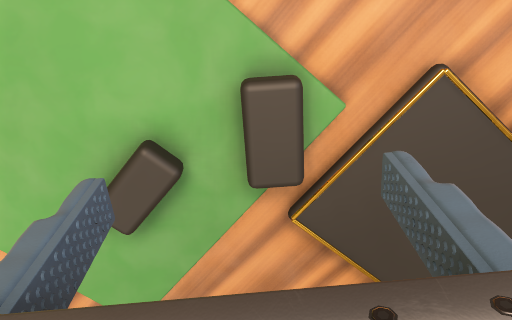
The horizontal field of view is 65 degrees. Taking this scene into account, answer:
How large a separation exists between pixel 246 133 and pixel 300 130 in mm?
46

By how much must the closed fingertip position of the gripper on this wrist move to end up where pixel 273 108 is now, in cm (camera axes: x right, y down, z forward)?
(1.9, -5.3, 16.6)

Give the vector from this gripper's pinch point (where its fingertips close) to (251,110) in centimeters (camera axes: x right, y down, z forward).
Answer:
(0.1, -5.2, 16.6)

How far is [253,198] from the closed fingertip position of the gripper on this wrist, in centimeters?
23.3

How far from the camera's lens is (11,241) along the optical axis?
40.8 cm

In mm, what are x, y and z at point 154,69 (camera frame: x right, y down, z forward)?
(-86, -77, 339)

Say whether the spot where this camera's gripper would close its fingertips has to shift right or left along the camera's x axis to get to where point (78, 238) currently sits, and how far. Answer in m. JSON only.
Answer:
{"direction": "left", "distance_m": 0.054}

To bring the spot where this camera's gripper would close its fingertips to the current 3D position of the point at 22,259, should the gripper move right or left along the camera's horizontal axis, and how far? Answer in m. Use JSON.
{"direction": "left", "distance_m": 0.061}

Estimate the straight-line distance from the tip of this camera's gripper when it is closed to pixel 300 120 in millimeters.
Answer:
183

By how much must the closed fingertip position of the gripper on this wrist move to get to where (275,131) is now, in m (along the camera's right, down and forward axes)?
(0.021, -0.035, 0.175)

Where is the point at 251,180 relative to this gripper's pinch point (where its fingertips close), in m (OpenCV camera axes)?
(0.000, 0.008, 0.195)

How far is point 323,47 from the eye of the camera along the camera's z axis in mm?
343

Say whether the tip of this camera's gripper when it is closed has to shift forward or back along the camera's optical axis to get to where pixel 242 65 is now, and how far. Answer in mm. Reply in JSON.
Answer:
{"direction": "forward", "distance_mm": 177}

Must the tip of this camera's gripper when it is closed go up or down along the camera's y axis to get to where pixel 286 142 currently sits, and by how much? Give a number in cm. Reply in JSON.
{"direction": "up", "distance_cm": 2.6}

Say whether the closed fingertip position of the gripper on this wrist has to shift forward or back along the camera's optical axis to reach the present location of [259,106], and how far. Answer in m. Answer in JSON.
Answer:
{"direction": "forward", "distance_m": 0.165}

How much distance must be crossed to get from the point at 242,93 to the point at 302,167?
8.6cm

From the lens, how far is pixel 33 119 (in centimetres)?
35.5

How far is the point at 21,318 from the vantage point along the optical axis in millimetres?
74

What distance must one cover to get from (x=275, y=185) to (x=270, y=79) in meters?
0.095

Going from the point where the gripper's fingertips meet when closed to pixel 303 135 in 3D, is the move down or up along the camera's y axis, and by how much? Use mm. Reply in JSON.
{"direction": "up", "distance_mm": 32}
